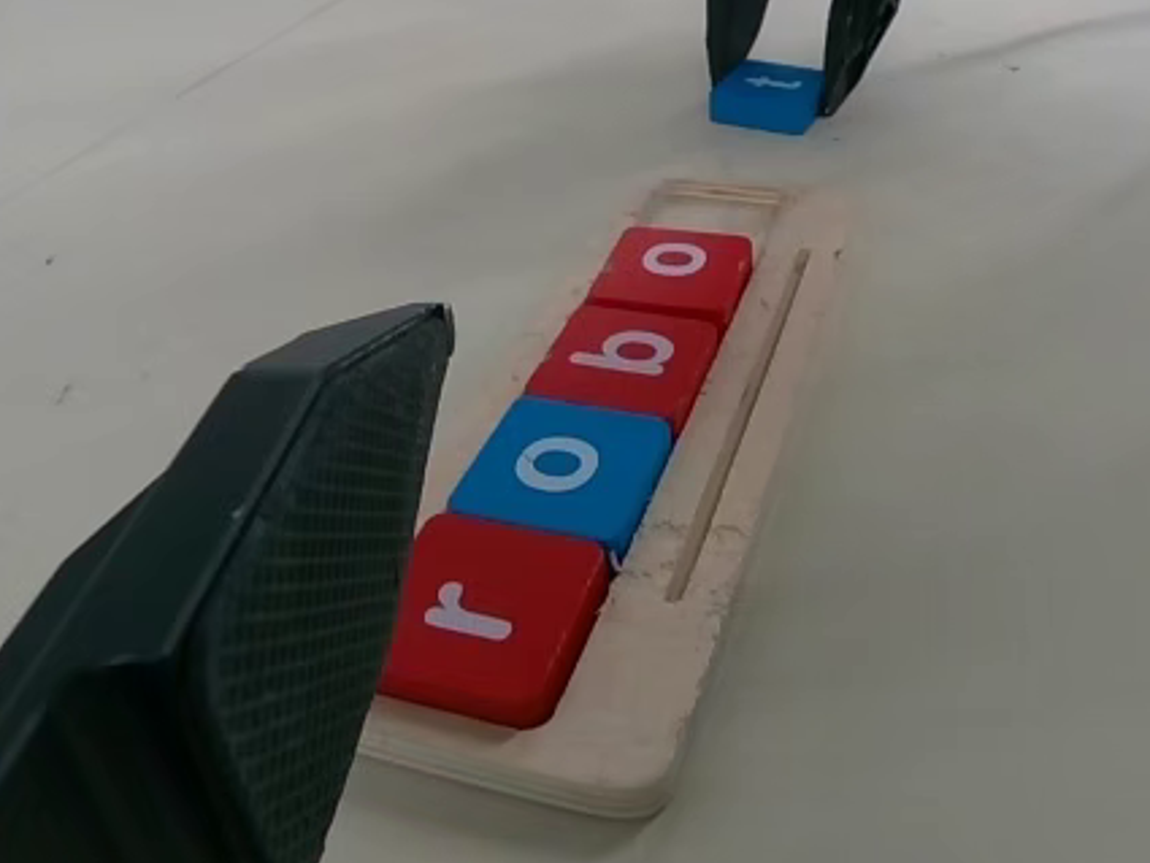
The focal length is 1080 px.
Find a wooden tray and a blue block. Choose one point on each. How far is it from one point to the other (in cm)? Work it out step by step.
Wooden tray: at (604, 761), depth ≈ 15.5 cm
Blue block: at (561, 466), depth ≈ 19.7 cm
Offset across the image ≈ 3.8 cm
Depth offset = 19.7 − 15.5 = 4.2 cm
Straight-line distance = √(offset across the image² + depth offset²) = √(3.8² + 4.2²) = 5.7 cm
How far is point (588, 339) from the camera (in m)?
0.23
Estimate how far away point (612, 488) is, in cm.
19.3
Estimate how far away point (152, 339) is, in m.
0.26
